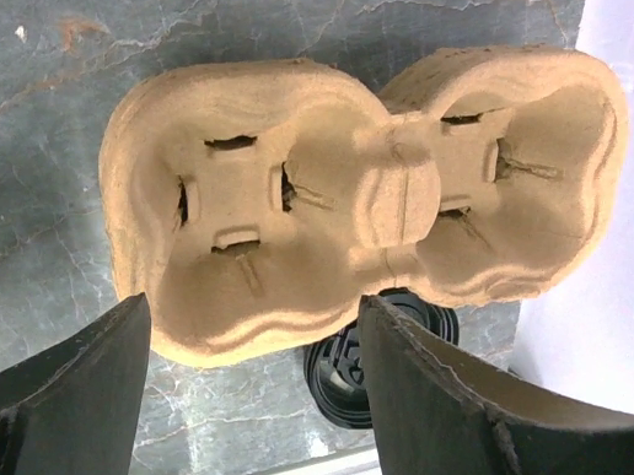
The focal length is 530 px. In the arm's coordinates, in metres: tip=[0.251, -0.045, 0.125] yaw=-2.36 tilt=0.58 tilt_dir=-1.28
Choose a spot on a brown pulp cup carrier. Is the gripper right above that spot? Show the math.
Brown pulp cup carrier: pixel (306, 192)
Going straight down, the gripper lands at: (207, 233)
Gap right in the image ≈ 0.038 m
Gap up in the image ≈ 0.014 m
Image right, in the arm's axes = (cos(yaw), sin(yaw)) = (cos(-2.36), sin(-2.36)) = (-0.710, -0.704)
Image up, in the arm's axes = (-sin(yaw), cos(yaw)) = (0.704, -0.710)
Move = gap right * image right + gap up * image up = 0.038 * (-0.710, -0.704) + 0.014 * (0.704, -0.710) = (-0.017, -0.037) m
Goal = tip + move = (0.251, -0.045) + (-0.017, -0.037) = (0.234, -0.082) m
Length of the move = sqrt((-0.017)^2 + (-0.037)^2) = 0.041 m
Lined up (within 0.02 m)? 0.041 >= 0.02, so no
